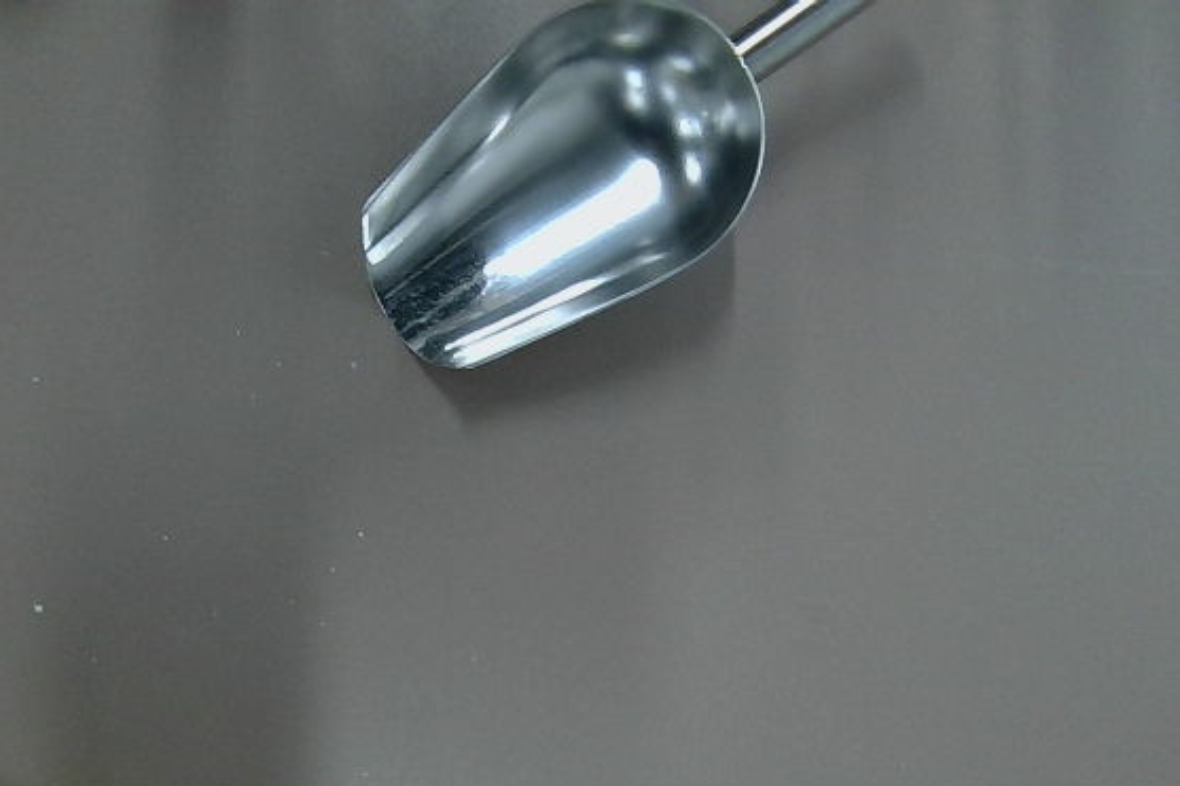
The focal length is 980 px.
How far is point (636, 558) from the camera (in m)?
0.365
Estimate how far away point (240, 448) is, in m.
0.359
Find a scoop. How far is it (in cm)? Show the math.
Pixel: (575, 191)
Opposite edges: (517, 45), (708, 249)
Size in the image = √((708 − 517)² + (249 − 45)²) = 279 px
Real size ≈ 9.6 cm
Depth = focal length × real size / size in the image = 980 × 9.6 / 279 = 33.7 cm
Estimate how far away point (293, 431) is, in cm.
36.0
